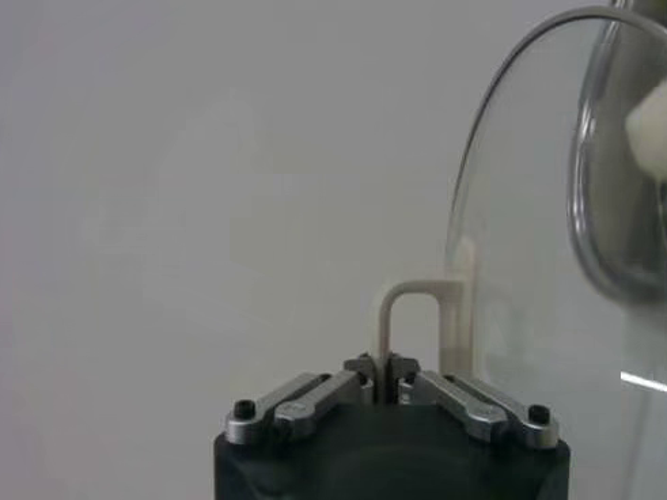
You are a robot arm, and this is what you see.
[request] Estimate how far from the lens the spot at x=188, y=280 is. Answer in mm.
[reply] About 582 millimeters
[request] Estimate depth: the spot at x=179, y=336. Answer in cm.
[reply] About 58.8 centimeters
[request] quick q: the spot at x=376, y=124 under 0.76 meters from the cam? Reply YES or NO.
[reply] YES
